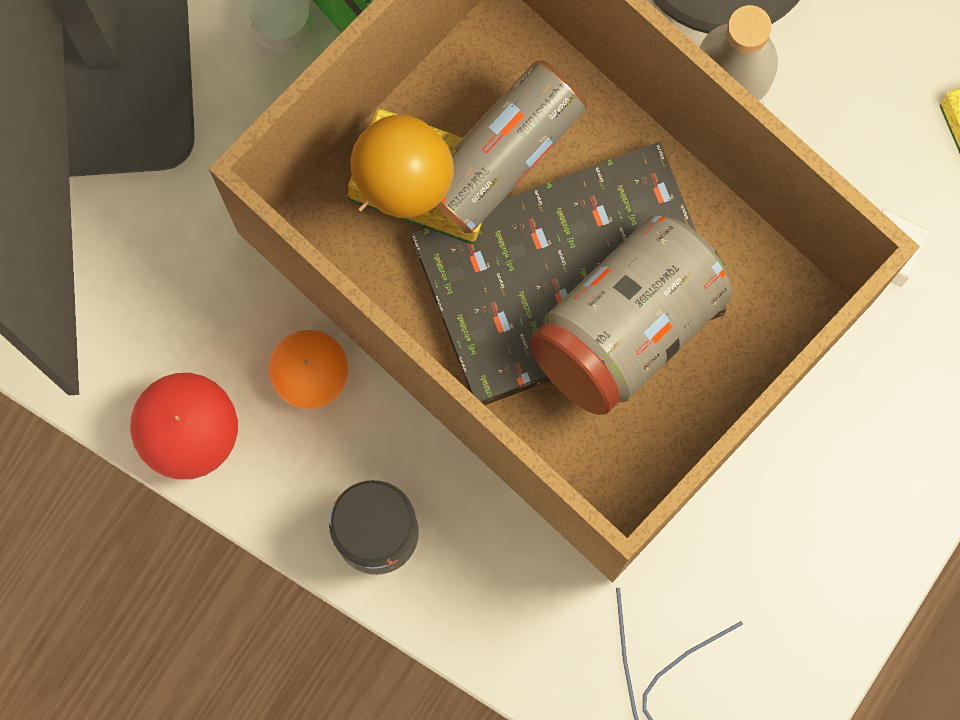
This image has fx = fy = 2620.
The distance from the camera to the can located at (x=509, y=143) is 1.93 m.
Comparing how far the jar located at (x=631, y=314) and the point at (x=19, y=596) are from the camera, the farther is the point at (x=19, y=596).
Looking through the camera, the point at (x=442, y=147) is about 1.89 m away.
The camera sees the point at (x=593, y=210) at a depth of 2.02 m.
